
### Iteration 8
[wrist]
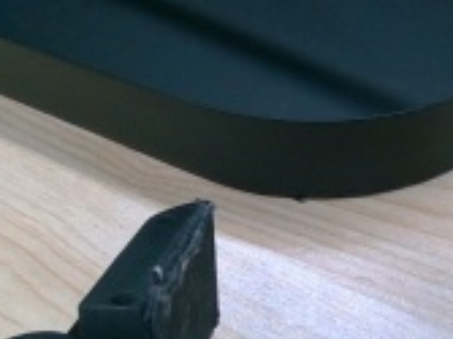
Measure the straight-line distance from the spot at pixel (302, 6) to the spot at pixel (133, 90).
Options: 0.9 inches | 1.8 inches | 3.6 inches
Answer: 3.6 inches
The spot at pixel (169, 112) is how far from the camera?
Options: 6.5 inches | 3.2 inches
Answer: 6.5 inches
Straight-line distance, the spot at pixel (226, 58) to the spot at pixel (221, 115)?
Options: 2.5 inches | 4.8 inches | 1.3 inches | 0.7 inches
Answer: 2.5 inches
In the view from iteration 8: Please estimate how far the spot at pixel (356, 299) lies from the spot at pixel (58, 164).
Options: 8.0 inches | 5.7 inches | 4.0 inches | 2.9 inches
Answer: 4.0 inches
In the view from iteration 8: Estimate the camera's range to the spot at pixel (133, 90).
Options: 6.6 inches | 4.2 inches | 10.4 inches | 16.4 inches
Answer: 6.6 inches

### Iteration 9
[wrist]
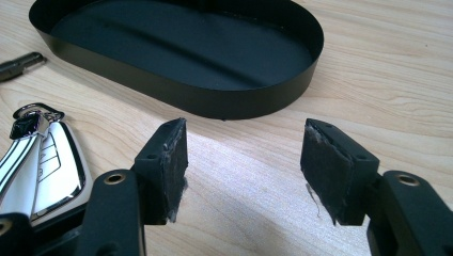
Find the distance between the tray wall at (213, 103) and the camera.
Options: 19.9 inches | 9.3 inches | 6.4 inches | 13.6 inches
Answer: 6.4 inches
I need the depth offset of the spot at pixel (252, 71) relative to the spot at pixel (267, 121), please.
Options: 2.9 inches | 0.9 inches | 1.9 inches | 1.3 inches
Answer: 1.3 inches
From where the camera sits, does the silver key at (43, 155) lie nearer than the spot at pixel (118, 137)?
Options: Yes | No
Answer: Yes
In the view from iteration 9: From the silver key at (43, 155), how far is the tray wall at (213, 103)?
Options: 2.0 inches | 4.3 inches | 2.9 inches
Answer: 4.3 inches
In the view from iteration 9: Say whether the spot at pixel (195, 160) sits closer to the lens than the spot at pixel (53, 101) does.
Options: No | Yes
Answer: Yes
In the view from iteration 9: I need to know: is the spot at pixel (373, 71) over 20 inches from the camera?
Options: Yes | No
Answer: No
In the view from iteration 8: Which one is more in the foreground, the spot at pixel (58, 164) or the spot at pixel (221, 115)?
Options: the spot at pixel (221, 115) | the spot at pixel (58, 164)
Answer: the spot at pixel (221, 115)
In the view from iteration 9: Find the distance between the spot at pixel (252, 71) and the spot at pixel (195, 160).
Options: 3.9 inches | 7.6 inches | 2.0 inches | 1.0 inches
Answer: 3.9 inches
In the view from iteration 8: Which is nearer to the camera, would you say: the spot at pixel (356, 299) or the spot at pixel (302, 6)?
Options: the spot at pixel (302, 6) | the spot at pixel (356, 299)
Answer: the spot at pixel (356, 299)
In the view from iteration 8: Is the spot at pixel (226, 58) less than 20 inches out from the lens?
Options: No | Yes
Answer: Yes
